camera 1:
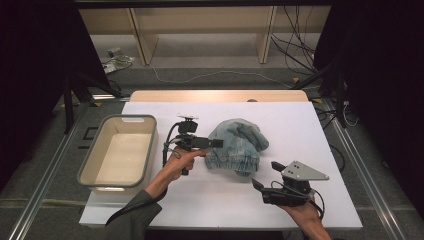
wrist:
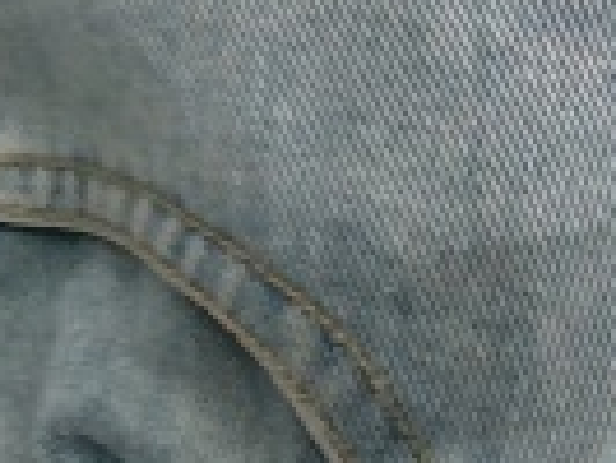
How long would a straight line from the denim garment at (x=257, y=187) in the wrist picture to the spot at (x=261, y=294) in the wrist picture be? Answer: 1.2cm
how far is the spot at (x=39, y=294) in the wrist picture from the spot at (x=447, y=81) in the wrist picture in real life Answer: 6.5cm
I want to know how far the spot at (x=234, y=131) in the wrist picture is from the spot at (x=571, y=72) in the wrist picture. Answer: 3.8cm
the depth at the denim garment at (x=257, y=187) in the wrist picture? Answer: 11.6cm
